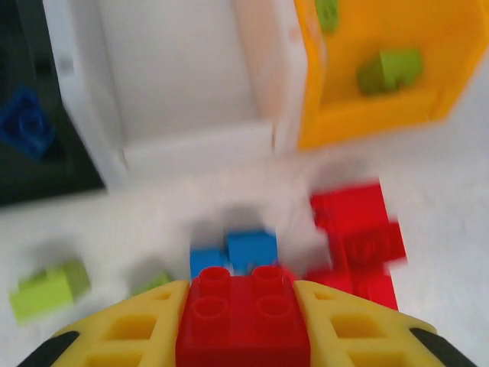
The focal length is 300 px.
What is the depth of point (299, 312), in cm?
7.0
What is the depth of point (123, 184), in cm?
17.9
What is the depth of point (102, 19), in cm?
21.2
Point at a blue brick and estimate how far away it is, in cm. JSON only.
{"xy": [202, 258], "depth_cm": 18.6}
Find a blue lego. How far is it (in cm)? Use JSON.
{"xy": [252, 250], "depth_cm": 19.1}
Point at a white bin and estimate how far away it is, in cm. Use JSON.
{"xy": [177, 87], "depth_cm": 21.8}
